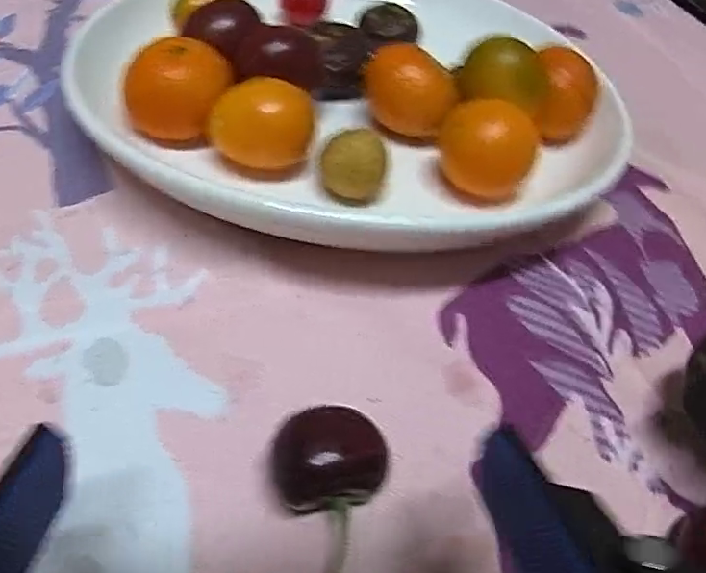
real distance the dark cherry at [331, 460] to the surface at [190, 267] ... 3.5 inches
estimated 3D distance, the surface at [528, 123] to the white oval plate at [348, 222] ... 3.6 inches
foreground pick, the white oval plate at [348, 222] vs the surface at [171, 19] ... the white oval plate at [348, 222]
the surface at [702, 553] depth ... 5.0 inches
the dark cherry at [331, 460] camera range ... 5.3 inches
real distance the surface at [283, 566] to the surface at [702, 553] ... 4.4 inches
